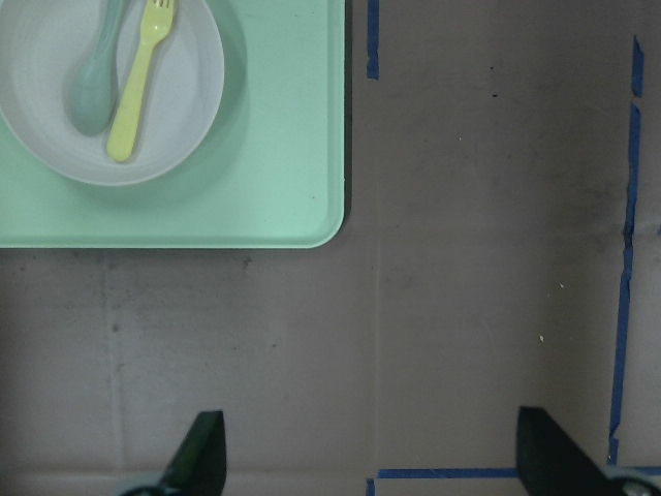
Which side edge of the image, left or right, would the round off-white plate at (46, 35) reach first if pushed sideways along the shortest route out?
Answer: Left
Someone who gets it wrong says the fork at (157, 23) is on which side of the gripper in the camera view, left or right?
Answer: Right
